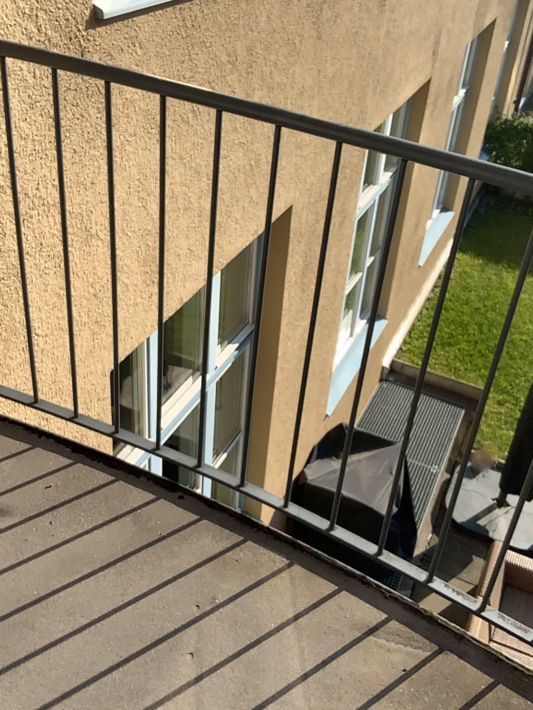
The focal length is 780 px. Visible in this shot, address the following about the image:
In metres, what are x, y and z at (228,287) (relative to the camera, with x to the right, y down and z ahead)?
(-0.24, -0.43, 4.91)

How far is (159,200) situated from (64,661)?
141 cm

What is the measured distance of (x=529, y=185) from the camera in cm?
126

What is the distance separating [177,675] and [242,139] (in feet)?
8.42

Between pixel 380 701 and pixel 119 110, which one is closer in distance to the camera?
pixel 380 701

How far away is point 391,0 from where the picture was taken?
4701mm

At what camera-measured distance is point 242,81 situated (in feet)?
10.9

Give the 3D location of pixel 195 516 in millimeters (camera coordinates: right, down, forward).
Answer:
(-175, 399, 1952)

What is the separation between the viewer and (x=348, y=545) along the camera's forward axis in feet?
6.14

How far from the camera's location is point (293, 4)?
11.8ft

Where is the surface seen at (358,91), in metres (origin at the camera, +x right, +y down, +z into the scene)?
(0.58, -1.65, 4.79)

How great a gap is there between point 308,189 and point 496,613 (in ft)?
10.0

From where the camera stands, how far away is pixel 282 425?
71.0 inches

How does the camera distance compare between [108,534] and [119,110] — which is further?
[119,110]

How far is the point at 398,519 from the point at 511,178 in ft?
2.78

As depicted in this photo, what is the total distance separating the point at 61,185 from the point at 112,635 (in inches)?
39.4

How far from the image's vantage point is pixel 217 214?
3687 millimetres

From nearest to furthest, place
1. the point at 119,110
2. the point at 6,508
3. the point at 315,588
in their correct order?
the point at 315,588 < the point at 6,508 < the point at 119,110

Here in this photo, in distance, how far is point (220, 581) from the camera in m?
1.80

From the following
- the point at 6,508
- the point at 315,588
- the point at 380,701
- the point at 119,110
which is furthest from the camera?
the point at 119,110

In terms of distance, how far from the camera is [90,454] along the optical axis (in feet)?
6.80

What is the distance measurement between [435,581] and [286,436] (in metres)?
0.47
